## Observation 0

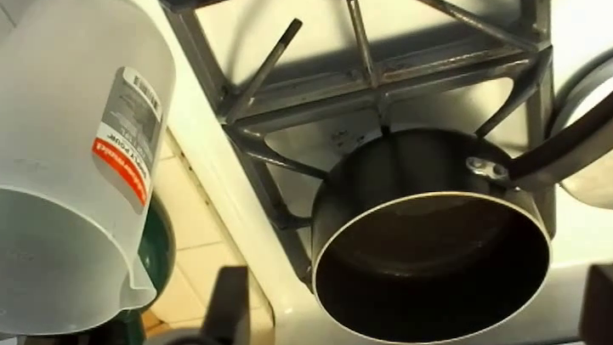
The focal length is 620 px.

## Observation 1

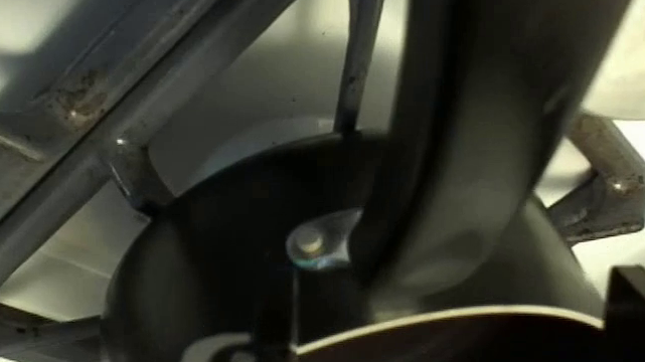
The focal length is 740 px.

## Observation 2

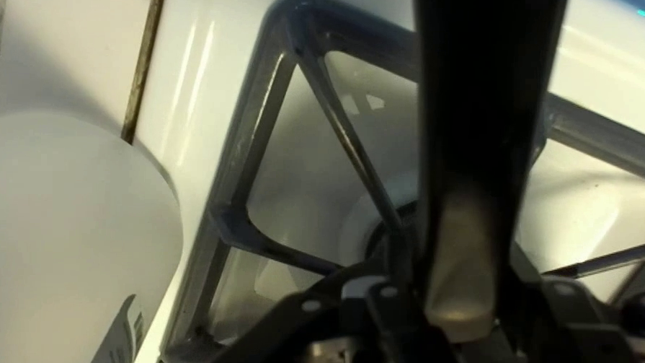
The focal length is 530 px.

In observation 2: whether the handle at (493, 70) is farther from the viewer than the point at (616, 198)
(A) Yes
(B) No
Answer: (B)
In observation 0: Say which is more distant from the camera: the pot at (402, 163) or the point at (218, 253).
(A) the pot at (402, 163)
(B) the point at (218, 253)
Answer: (B)
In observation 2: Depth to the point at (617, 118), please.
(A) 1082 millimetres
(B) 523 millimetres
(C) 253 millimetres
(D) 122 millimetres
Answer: (C)
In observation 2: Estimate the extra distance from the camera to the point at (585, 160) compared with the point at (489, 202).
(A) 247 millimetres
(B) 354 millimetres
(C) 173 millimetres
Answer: (C)
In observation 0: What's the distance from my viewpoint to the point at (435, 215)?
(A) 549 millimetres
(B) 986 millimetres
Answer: (A)
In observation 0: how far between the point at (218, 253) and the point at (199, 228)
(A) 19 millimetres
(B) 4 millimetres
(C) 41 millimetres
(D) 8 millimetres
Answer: (C)
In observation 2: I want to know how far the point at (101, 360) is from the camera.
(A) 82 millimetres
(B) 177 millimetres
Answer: (B)
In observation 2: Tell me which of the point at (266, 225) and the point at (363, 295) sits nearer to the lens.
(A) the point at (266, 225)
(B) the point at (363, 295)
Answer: (B)
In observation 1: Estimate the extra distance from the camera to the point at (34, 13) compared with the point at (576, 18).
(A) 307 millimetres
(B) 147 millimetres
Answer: (B)
